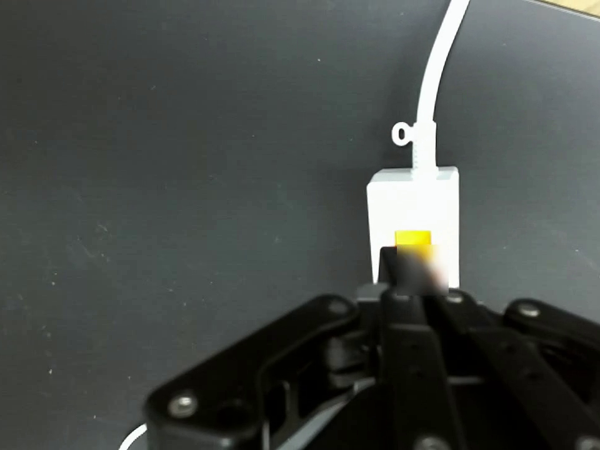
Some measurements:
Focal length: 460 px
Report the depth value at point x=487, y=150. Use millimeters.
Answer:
267 mm
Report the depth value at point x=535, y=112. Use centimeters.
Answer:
25.2 cm
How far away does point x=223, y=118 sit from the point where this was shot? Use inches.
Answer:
12.7 in
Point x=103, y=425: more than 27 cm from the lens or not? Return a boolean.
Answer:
True
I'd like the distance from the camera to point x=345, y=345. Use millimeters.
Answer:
119 mm
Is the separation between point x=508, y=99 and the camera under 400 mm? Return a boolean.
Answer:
True
